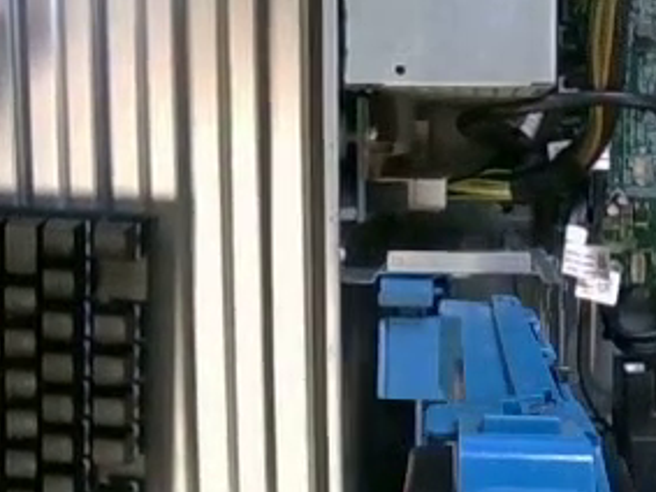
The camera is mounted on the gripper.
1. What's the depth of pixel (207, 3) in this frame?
Around 44 cm
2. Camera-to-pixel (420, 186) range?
Around 33 cm
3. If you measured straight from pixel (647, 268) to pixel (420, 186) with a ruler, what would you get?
Around 14 cm
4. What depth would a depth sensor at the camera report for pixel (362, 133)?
Around 30 cm
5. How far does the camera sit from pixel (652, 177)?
Around 40 cm
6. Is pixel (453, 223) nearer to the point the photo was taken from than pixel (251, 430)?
Yes
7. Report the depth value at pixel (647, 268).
Around 41 cm
